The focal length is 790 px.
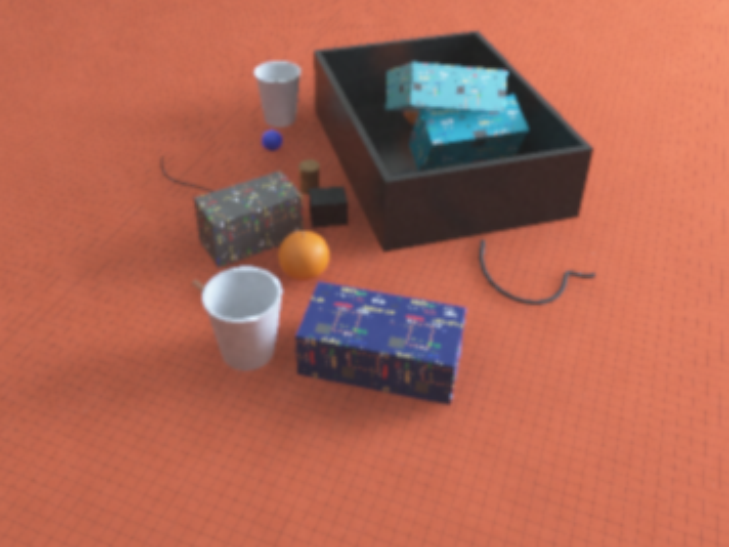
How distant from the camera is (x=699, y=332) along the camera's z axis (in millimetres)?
989

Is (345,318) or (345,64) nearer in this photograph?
(345,318)

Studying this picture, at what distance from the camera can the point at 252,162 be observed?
1.25 m

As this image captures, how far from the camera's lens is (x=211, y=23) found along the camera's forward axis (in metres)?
1.65

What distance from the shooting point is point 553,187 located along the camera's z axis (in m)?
1.10

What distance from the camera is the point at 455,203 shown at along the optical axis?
1.07m

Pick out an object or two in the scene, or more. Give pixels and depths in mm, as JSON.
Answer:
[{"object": "cup", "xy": [244, 302], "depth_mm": 947}, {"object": "block", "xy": [328, 207], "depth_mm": 1108}, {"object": "box", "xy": [381, 343], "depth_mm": 877}]

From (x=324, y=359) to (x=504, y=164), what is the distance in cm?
36.8

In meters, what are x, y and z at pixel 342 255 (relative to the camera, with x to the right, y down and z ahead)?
(-0.030, -0.025, 1.086)

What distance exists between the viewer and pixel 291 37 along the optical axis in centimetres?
160.1

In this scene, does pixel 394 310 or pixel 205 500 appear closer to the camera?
pixel 205 500

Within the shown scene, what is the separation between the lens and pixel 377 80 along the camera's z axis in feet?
4.46

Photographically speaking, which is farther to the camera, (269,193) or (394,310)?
(269,193)

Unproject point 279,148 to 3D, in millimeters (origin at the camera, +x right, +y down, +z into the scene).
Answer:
(-139, -203, 1270)

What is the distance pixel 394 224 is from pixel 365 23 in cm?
76.2

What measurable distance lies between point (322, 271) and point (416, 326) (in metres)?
0.19

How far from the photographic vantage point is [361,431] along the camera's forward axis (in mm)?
870

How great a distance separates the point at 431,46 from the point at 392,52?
7.1cm
